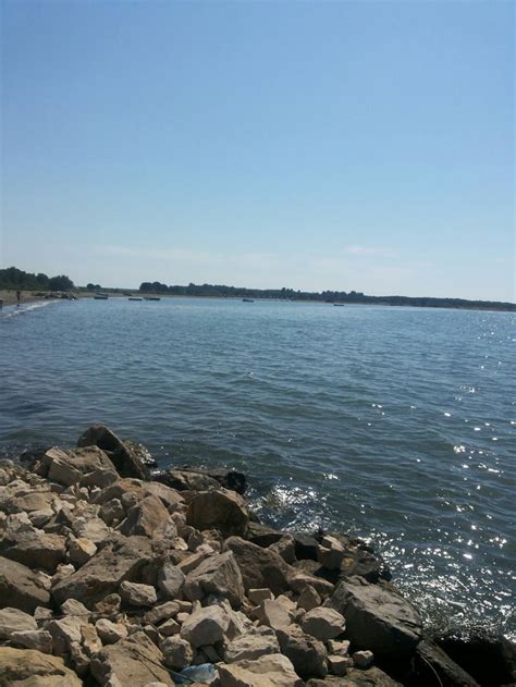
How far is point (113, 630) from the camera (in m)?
5.55
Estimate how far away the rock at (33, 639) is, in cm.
516.0
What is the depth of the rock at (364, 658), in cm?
616.4
